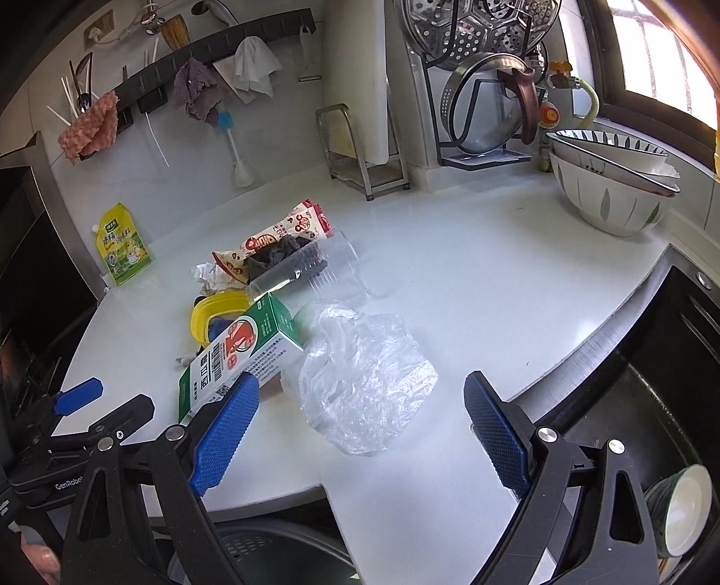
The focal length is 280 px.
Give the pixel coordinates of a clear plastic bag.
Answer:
[365,374]

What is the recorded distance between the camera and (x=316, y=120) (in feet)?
1.61

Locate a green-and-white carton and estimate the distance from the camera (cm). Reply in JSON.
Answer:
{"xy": [243, 356], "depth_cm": 16.6}

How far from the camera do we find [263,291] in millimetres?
232

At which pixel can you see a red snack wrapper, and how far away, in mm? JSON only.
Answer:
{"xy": [275, 235], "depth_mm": 233}

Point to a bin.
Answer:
[279, 554]

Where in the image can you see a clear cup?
(306, 266)

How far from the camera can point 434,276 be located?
0.26 meters

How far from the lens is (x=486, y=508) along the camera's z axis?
10.8 cm

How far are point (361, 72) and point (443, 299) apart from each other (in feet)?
1.10

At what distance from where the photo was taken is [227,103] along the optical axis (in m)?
0.40

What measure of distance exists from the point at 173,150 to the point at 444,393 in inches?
25.84

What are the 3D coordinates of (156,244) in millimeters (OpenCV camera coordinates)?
(-489, -148, 517)

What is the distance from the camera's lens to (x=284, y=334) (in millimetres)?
165

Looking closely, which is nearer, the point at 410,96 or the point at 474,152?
the point at 410,96

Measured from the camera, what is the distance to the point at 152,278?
1.453ft

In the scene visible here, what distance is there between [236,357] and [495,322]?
192 mm

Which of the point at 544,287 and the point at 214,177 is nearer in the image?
the point at 544,287

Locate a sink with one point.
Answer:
[653,383]

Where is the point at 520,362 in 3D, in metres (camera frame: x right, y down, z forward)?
(0.112, 0.039, 0.170)

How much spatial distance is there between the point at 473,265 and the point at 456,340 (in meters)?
0.10

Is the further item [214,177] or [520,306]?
[214,177]

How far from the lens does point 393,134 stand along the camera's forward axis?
14.78 inches
